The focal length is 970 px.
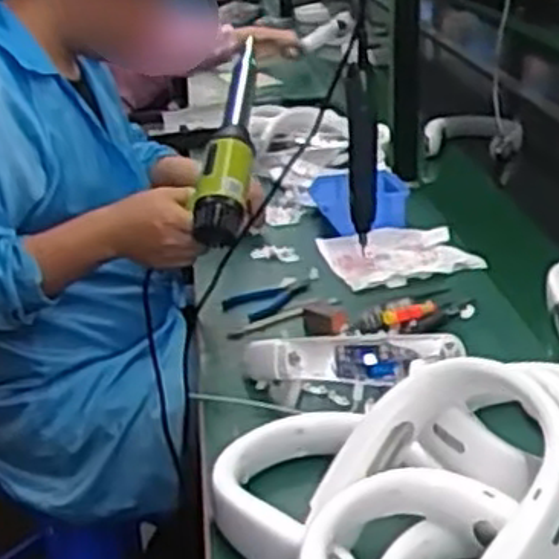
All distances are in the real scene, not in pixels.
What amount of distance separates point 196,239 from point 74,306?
24.0 cm

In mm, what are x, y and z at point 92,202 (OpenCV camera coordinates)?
(-221, -91, 1156)

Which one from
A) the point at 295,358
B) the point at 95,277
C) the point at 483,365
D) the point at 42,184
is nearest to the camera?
the point at 483,365

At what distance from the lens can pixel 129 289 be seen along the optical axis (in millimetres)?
1277

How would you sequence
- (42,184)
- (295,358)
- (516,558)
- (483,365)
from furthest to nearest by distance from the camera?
(42,184) → (295,358) → (483,365) → (516,558)

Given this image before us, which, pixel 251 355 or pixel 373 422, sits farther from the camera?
pixel 251 355

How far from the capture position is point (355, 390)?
1.00m

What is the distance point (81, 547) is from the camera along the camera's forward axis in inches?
63.08

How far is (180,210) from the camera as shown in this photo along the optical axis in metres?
1.07

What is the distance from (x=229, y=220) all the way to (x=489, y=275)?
441 millimetres

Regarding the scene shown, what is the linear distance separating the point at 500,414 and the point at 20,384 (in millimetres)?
591

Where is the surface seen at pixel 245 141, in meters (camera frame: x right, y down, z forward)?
(-0.038, -0.152, 1.068)

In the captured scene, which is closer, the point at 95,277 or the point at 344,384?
the point at 344,384

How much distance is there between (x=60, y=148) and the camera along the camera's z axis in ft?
3.68

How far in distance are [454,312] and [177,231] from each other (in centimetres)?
37.6

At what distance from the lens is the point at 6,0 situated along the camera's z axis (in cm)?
108.1

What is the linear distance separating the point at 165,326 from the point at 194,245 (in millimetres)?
331

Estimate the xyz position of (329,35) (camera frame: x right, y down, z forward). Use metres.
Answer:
(0.119, -0.587, 2.318)

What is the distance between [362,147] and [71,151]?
0.34 m

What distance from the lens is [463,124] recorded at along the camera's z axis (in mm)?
1984

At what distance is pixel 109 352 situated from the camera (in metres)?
1.28

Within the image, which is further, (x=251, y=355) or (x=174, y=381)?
(x=174, y=381)

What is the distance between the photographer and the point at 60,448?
1.25 meters
